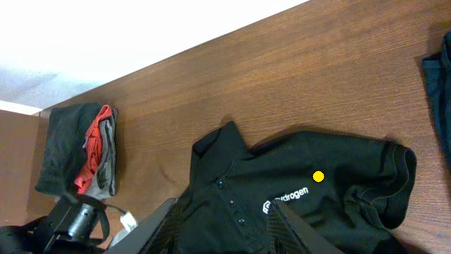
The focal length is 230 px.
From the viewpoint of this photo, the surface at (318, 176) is 0.372 m away.
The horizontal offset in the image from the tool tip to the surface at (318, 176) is 0.153 m right.
